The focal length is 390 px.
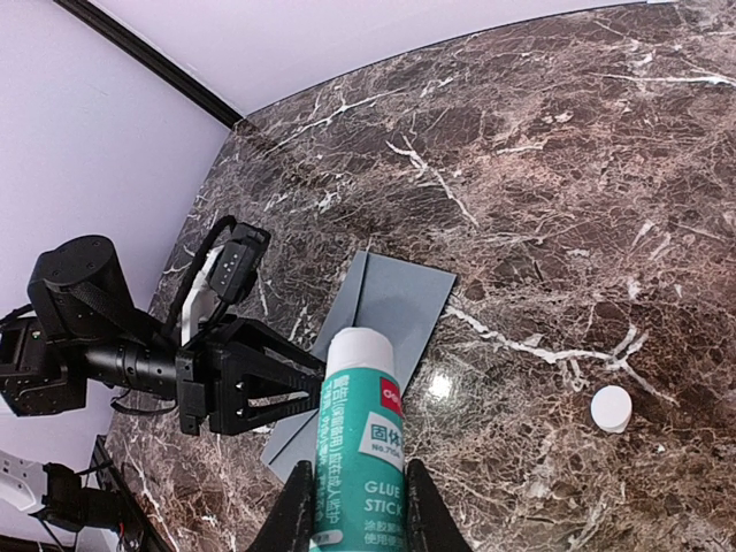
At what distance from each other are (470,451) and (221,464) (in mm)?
270

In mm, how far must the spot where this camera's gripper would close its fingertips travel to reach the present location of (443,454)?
173

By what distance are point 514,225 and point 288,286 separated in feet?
0.789

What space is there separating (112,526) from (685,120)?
2.640 ft

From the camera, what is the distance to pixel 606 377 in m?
0.198

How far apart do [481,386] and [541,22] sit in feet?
1.293

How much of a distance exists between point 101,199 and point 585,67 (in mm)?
767

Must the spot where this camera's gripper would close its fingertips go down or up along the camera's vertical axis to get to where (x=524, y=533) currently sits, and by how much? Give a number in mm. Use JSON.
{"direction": "down", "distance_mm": 102}

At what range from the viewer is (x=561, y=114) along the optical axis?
29.0 centimetres

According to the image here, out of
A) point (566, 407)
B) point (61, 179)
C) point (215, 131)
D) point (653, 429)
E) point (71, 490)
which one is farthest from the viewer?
point (215, 131)

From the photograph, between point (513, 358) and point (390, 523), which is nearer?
point (390, 523)

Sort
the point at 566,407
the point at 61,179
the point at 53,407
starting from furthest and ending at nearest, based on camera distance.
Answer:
the point at 61,179 → the point at 53,407 → the point at 566,407

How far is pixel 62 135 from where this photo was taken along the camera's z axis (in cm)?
54.6

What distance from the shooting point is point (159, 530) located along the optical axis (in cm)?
38.9

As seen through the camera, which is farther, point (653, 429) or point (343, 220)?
point (343, 220)

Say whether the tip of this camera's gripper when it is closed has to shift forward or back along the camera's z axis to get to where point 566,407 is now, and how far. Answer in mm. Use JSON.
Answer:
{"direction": "forward", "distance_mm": 113}

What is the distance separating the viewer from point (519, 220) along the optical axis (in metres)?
0.280

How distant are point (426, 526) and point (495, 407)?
0.631 ft

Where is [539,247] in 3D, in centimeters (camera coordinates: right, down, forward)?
(13.0, -2.0, 26.1)

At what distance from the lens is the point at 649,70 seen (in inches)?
9.66

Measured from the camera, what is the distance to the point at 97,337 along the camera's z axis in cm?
23.7

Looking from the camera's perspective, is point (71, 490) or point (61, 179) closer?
point (71, 490)

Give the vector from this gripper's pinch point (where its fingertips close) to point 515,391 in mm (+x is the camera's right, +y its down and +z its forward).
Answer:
(101, 22, 138)

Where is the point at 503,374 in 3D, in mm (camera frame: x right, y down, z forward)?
(96, 64, 242)

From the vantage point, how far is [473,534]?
20.5 centimetres

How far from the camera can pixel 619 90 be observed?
0.852 ft

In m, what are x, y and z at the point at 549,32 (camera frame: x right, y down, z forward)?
(0.206, -0.263, 0.335)
